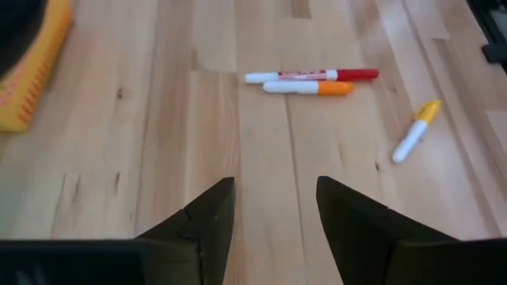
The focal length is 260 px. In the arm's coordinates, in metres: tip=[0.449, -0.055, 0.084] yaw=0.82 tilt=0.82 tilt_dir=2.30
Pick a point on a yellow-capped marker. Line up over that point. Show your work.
Yellow-capped marker: at (416, 130)
Going straight down, the gripper lands at: (258, 225)
Error right in the picture ≈ 0.147 m
Error up in the picture ≈ 0.085 m
Picture right, in the arm's axes = (cos(yaw), sin(yaw)) = (cos(0.82), sin(0.82)) = (0.682, 0.731)
Picture up, in the arm's axes = (-sin(yaw), cos(yaw)) = (-0.731, 0.682)
Move = error right × picture right + error up × picture up = 0.147 × (0.682, 0.731) + 0.085 × (-0.731, 0.682) = (0.038, 0.165) m
Goal = tip + move = (0.449, -0.055) + (0.038, 0.165) = (0.487, 0.110) m
Length of the move = √(0.038² + 0.165²) = 0.169 m
Lined up before the move (within 0.02 m)? 0.169 ≥ 0.02, so no
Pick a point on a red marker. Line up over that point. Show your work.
Red marker: at (312, 75)
Going straight down, the gripper lands at: (258, 225)
Error right in the picture ≈ 0.051 m
Error up in the picture ≈ 0.135 m
Picture right, in the arm's axes = (cos(yaw), sin(yaw)) = (cos(0.82), sin(0.82)) = (0.682, 0.731)
Picture up, in the arm's axes = (-sin(yaw), cos(yaw)) = (-0.731, 0.682)
Move = error right × picture right + error up × picture up = 0.051 × (0.682, 0.731) + 0.135 × (-0.731, 0.682) = (-0.064, 0.129) m
Goal = tip + move = (0.449, -0.055) + (-0.064, 0.129) = (0.385, 0.074) m
Length of the move = √((-0.064)² + 0.129²) = 0.144 m
Lined up before the move (within 0.02 m)? 0.144 ≥ 0.02, so no
